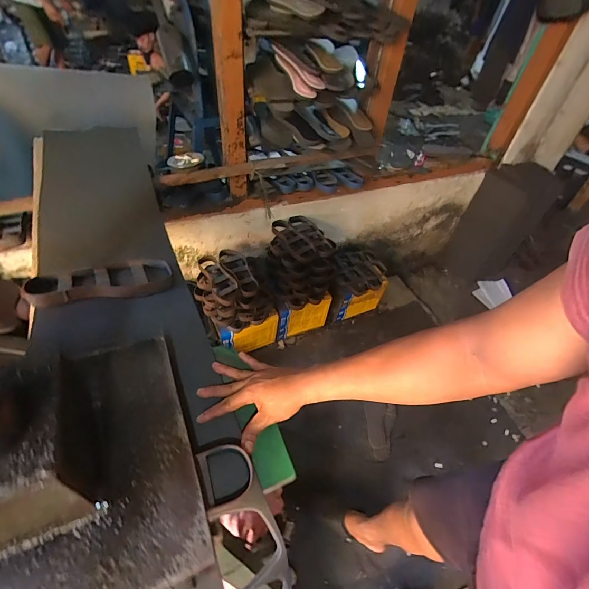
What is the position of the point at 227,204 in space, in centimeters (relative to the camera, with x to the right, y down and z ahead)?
(-23.7, -32.0, 115.9)

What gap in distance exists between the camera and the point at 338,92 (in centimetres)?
95.7

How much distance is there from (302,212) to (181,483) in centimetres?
109.6

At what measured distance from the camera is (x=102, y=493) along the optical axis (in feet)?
1.164

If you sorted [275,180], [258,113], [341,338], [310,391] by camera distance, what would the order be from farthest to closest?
[341,338] → [275,180] → [258,113] → [310,391]

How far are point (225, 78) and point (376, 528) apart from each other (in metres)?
1.335

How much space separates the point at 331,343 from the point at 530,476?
4.263 feet

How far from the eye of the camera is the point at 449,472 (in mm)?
1210

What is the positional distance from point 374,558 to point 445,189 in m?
1.565

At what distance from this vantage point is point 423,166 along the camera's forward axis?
1.444 m

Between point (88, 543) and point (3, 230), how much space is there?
93.0 centimetres

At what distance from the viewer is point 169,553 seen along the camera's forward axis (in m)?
0.337

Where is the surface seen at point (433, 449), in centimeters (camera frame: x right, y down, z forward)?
(53.6, 59.7, 125.7)

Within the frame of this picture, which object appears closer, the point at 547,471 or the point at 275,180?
the point at 547,471

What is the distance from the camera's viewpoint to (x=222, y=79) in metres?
0.884

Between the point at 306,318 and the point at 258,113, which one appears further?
the point at 306,318

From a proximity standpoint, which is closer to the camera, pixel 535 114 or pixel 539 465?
pixel 539 465

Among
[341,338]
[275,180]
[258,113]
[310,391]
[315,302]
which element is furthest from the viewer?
[341,338]

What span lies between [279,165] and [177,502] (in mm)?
990

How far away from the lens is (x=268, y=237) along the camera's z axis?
1.350m

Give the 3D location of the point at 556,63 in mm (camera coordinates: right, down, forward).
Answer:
(1157, -1022, 1439)

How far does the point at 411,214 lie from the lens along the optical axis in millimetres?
1646

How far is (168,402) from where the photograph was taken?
441 mm
